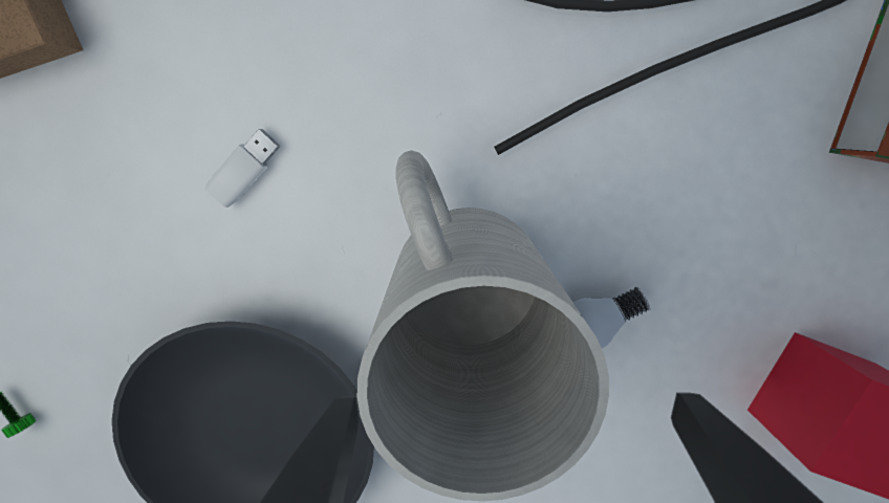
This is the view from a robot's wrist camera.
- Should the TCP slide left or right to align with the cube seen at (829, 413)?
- right
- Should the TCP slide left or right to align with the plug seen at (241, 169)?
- left
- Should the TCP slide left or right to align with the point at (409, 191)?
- left
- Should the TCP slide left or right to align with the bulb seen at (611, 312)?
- right
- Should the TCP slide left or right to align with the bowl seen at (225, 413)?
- left
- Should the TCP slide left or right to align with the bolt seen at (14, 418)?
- left
